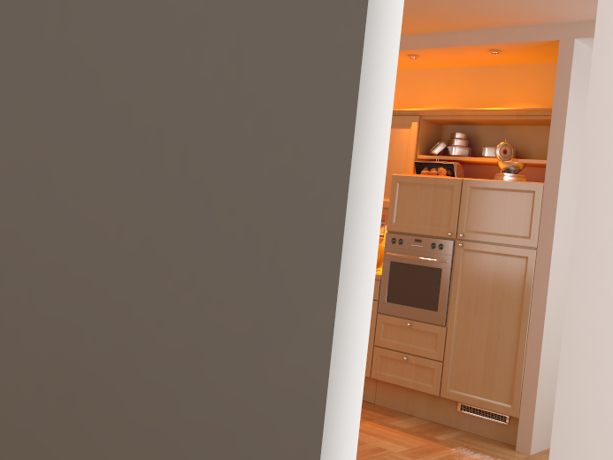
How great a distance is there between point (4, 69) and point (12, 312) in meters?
0.67

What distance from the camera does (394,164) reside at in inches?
236

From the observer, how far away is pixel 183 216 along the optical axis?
1627 mm

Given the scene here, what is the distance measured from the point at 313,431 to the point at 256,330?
22 cm

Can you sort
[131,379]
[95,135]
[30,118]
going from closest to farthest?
[131,379]
[95,135]
[30,118]

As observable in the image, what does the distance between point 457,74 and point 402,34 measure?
0.69 metres

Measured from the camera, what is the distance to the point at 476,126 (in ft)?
19.4

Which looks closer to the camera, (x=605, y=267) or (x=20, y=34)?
(x=20, y=34)

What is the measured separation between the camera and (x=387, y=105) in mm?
1391

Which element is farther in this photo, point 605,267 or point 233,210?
point 605,267

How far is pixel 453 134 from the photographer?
583cm

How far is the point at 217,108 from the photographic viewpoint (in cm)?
158

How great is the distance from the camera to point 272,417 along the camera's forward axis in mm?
1425

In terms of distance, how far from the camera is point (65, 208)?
1935mm

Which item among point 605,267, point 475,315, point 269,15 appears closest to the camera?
point 269,15

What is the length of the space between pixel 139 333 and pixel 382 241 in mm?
4838

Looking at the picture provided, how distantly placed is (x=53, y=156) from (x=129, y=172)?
13.0 inches

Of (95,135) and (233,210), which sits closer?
(233,210)

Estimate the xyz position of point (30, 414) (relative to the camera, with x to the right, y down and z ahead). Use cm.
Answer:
(-69, 46, 199)

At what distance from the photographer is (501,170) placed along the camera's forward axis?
17.4ft

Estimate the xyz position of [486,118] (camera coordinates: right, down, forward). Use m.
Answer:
(1.28, -0.79, 5.51)

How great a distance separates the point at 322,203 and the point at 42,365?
3.22 ft

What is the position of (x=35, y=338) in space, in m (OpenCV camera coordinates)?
(-0.67, 0.27, 1.99)
